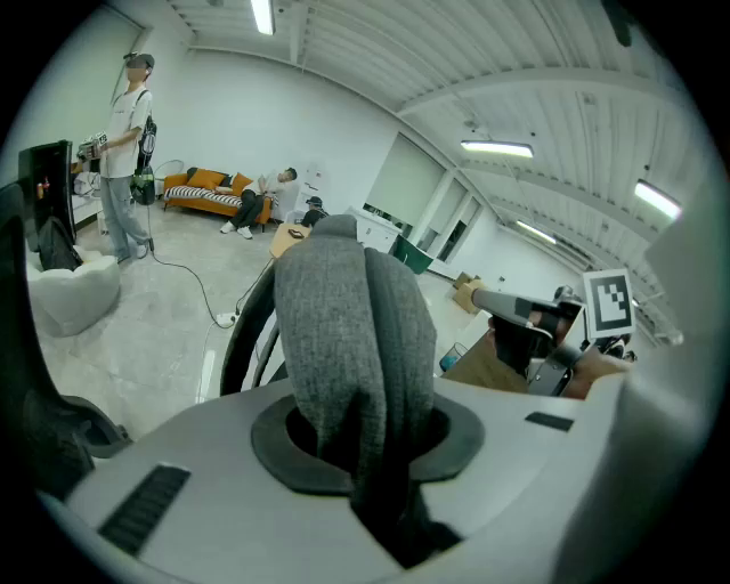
**How much depth separates pixel (290, 160) from pixel (389, 145)? Roughly is fine.**
1 foot

**How much depth separates pixel (366, 186) from pixel (497, 256)? Roughly is fine.**
6 feet

**I wonder if pixel (494, 237) is further away from the camera than pixel (305, 143).**
Yes

**How far would I have to move to get from pixel (305, 143) to pixel (290, 160) in a straight line? Roughly is fine.**
1 foot

